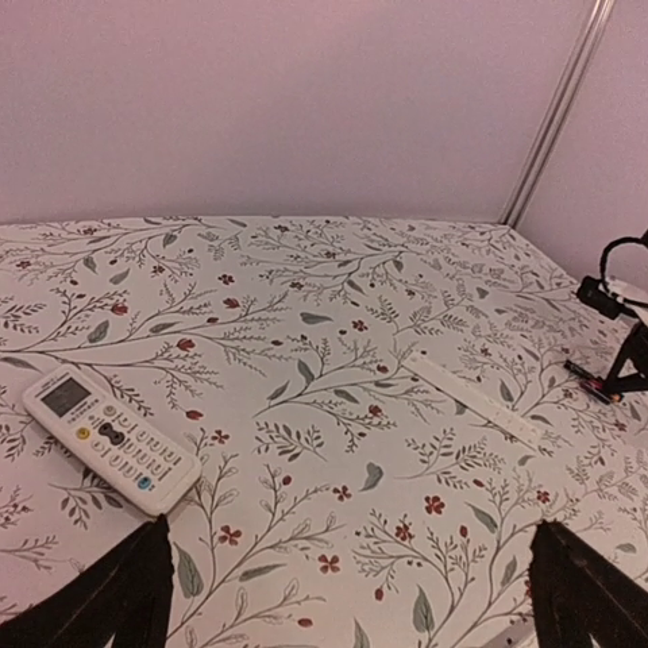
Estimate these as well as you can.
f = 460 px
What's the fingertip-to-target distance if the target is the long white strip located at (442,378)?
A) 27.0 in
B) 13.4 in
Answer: B)
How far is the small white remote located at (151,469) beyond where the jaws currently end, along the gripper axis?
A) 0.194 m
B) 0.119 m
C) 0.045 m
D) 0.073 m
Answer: B)
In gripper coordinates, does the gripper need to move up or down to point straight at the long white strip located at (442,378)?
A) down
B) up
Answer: A)
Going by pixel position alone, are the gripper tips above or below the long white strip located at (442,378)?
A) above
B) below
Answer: B)
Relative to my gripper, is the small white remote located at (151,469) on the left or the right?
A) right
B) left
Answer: B)
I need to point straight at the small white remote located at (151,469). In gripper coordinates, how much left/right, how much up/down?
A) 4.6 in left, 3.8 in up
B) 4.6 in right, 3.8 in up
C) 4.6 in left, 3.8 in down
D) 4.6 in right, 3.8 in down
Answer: C)
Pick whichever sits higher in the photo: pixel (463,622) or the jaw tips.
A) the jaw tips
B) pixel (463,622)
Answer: A)
